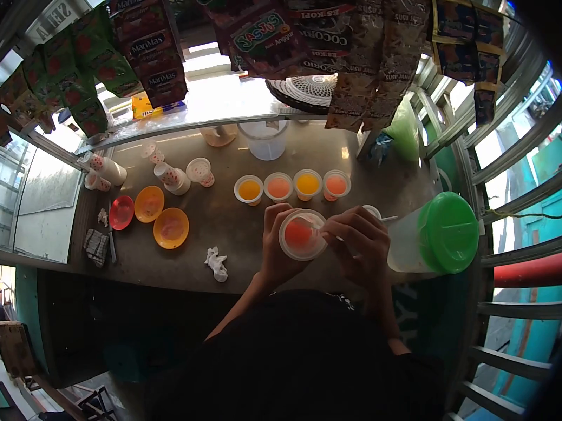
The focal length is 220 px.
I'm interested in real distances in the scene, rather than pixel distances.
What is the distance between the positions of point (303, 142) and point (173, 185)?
1.345 ft

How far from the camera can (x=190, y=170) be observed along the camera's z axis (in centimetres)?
56.2

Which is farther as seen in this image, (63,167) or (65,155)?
(63,167)

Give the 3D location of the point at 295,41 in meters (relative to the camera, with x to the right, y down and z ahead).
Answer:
(0.023, -0.188, 0.187)

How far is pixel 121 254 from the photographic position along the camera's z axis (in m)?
0.559

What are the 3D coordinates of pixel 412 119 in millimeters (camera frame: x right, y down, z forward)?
(389, -264, 504)

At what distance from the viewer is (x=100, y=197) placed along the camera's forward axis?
632mm

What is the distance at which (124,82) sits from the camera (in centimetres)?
23.2

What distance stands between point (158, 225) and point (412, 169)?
0.846 m

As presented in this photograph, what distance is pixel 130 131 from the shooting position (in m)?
0.472

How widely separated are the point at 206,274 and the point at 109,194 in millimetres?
516

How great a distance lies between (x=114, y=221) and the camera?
58.3 centimetres

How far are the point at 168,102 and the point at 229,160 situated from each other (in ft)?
1.127

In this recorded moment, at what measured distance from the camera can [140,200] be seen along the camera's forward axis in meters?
0.599

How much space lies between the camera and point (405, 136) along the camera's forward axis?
0.523 m

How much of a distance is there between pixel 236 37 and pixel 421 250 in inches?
17.46

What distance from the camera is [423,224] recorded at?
1.113 ft

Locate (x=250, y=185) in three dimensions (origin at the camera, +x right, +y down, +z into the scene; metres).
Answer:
(-0.074, -0.062, 0.529)

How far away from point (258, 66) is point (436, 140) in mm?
636
